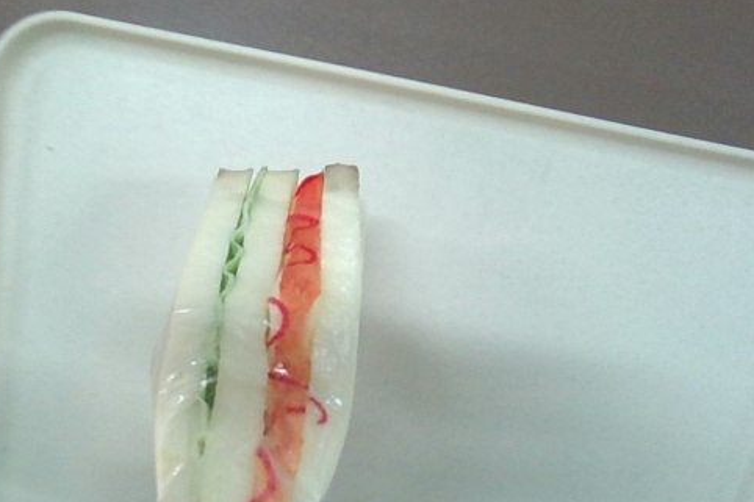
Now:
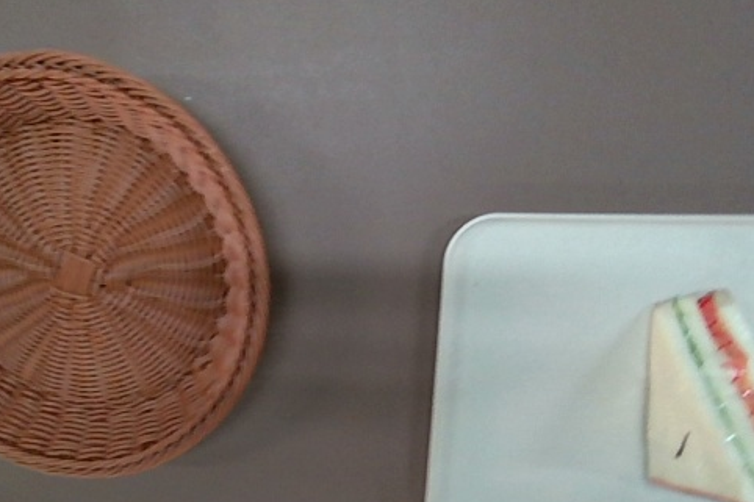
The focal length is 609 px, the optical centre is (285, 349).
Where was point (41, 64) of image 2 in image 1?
out of view
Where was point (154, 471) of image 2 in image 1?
out of view
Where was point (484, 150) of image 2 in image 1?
out of view
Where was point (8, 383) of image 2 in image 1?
out of view
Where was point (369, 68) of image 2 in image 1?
out of view
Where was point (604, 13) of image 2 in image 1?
out of view
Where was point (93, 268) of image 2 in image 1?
out of view
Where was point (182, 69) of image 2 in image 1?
out of view
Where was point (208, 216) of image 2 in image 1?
out of view
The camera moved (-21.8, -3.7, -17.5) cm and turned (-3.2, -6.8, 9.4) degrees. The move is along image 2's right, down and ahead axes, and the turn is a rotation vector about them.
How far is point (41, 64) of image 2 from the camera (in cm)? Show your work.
Match in image 1: out of view, so can't triangulate
Estimated depth ~ 37.0 cm
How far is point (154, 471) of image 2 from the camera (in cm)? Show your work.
Match in image 1: out of view, so can't triangulate
Estimated depth ~ 51.1 cm
